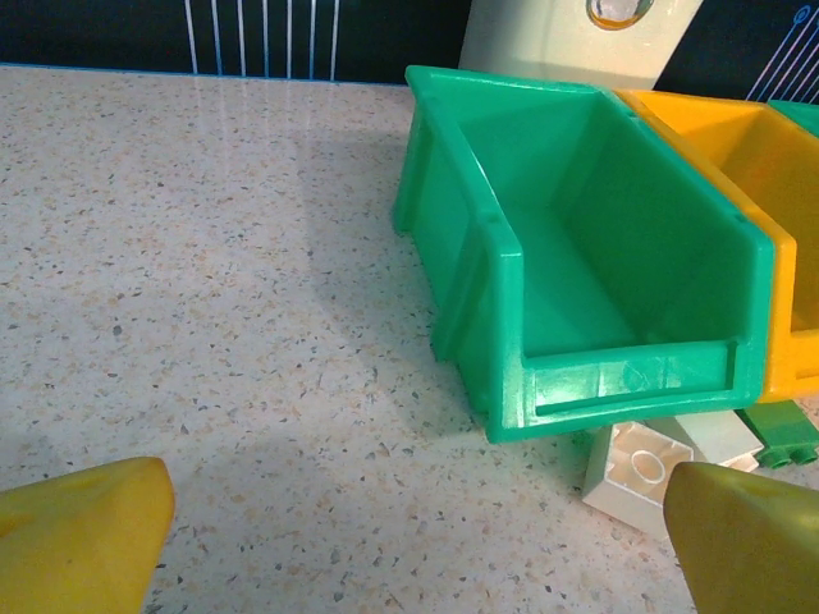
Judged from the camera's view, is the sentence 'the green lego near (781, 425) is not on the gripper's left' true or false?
true
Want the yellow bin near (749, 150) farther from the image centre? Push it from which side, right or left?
left
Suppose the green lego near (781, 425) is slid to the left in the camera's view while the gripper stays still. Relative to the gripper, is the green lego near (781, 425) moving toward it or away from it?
toward it
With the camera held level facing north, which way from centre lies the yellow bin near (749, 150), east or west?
east
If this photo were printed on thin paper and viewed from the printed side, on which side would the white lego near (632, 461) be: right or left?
right
